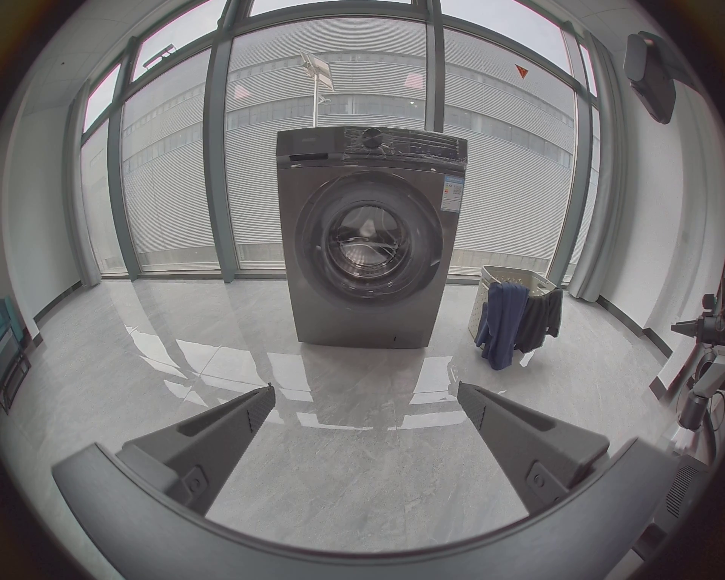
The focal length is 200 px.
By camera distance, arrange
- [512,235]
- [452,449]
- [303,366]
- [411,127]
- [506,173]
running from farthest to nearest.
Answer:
[512,235] > [506,173] > [411,127] > [303,366] > [452,449]

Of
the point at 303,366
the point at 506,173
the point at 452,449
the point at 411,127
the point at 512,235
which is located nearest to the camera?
the point at 452,449

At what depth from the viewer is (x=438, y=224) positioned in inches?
23.22

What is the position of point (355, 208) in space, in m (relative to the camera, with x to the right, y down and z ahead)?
(-0.021, -0.253, 0.586)

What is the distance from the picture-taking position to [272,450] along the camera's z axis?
1.478ft

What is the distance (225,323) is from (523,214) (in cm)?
227.5

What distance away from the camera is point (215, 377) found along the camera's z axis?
65.1 centimetres

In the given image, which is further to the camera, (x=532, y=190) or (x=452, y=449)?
(x=532, y=190)

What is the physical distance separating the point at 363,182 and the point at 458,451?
86.8 centimetres

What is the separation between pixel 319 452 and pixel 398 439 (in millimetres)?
240

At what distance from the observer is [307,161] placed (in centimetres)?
51.0

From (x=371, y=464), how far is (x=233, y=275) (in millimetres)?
1586

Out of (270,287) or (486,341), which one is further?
(270,287)

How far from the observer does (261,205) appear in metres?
1.262

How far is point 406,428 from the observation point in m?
0.539

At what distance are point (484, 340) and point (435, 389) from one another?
0.315 m

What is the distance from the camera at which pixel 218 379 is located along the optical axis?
0.642 m

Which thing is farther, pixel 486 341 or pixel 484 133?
pixel 484 133

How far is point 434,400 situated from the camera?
24.74 inches

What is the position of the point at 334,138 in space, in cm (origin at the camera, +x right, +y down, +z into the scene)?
(-7.9, -43.3, 47.6)

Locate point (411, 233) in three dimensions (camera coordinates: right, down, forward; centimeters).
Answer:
(16.1, -18.3, 61.1)

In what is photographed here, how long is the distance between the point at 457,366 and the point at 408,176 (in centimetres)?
75.8

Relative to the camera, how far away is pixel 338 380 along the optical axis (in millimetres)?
705
